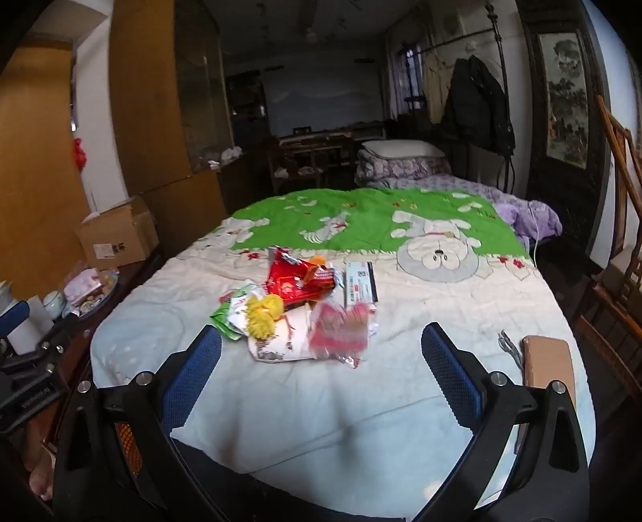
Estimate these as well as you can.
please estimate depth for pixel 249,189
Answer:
177 cm
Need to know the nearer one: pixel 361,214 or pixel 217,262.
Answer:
pixel 217,262
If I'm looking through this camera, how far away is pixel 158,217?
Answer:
103 cm
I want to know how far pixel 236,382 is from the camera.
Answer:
26 cm
